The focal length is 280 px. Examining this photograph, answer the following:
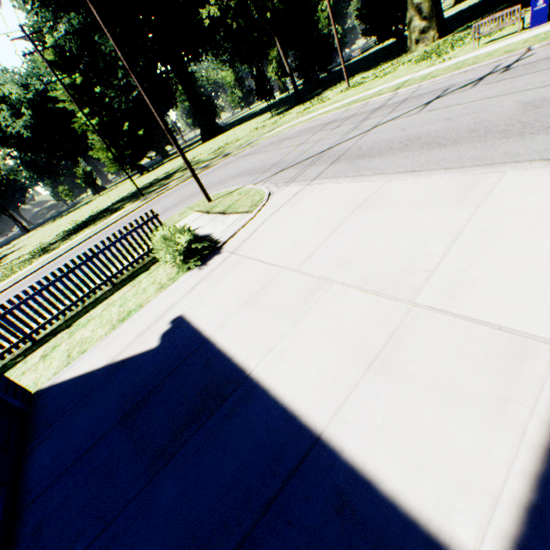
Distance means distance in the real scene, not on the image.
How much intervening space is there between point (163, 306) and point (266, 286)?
2.63 meters

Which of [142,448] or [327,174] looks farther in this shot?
[327,174]

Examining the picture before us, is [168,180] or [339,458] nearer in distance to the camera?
[339,458]

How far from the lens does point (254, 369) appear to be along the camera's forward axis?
11.9 feet

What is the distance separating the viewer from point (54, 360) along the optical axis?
20.8 ft

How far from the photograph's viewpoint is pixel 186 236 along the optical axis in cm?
732

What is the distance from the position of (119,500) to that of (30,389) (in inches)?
173

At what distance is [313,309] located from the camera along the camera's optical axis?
13.3ft

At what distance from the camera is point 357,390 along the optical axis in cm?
283

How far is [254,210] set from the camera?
8352 millimetres

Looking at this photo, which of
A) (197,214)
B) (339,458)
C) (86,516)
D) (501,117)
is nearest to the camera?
(339,458)

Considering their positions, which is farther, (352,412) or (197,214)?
(197,214)

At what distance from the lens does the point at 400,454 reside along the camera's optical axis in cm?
227

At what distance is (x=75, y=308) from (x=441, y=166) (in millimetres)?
10416

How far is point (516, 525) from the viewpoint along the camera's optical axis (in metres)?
1.74

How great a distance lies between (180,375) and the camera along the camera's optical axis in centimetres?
413

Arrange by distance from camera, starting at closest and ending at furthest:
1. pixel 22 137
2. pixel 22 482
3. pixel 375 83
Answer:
pixel 22 482
pixel 375 83
pixel 22 137

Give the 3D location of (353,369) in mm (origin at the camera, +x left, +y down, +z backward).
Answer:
(-866, 1045, -3027)

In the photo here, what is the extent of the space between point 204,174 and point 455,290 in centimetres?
1878

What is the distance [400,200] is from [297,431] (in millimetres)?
4478

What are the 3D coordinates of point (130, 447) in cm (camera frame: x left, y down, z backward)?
(184, 218, -349)

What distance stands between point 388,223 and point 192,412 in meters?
4.26

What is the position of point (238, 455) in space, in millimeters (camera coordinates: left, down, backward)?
(376, 1852, -2828)
